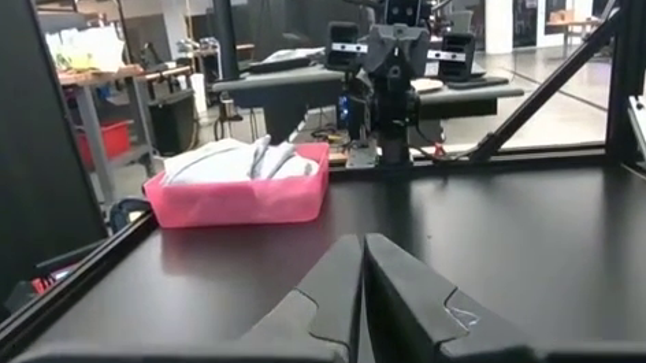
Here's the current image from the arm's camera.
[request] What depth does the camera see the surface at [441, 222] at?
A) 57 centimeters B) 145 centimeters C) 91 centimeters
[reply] A
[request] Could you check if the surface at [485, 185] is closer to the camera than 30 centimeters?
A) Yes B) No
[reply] B
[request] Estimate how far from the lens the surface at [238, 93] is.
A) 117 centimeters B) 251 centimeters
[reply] A
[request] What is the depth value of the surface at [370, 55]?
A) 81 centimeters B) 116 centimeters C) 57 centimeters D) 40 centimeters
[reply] C
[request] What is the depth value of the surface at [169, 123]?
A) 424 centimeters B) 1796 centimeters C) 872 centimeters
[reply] A
